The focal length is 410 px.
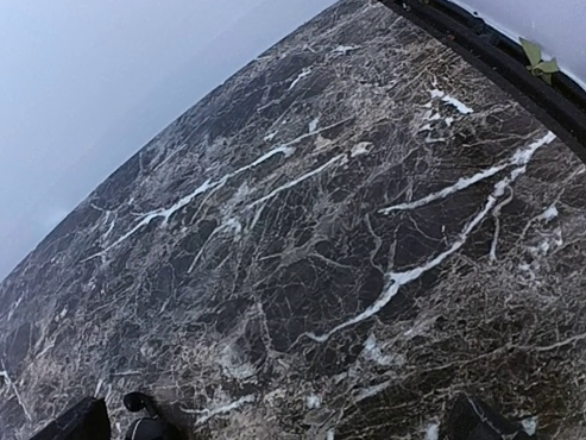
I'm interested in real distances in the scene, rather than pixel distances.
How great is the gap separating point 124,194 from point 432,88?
0.340 metres

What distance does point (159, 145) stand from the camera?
0.446 metres

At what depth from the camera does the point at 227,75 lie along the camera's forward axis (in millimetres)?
474

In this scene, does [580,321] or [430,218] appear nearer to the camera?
[580,321]

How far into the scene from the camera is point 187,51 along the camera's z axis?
17.25 inches

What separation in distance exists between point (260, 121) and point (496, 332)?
0.265m

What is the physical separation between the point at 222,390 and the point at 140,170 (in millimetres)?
291

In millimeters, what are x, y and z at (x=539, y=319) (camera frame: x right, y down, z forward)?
(116, 46, 165)

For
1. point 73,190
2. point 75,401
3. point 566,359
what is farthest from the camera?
point 73,190

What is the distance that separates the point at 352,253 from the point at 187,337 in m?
0.132

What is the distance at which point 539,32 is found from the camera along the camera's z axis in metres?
0.268

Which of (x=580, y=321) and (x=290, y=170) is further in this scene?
(x=290, y=170)

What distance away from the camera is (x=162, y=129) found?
49.8cm

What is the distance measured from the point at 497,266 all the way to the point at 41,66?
1.600ft

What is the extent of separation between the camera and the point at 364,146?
0.915 ft

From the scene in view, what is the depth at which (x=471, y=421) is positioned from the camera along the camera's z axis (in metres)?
0.084

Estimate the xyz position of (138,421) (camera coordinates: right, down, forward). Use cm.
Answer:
(-10.1, 13.3, 23.3)

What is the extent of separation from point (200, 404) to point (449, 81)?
0.916 ft

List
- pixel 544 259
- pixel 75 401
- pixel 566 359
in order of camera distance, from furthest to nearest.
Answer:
pixel 75 401, pixel 544 259, pixel 566 359

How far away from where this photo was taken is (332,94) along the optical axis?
328 millimetres

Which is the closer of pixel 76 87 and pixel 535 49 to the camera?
pixel 535 49

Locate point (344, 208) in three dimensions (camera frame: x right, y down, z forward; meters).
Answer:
(0.033, -0.007, 0.261)

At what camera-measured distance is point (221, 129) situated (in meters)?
0.389
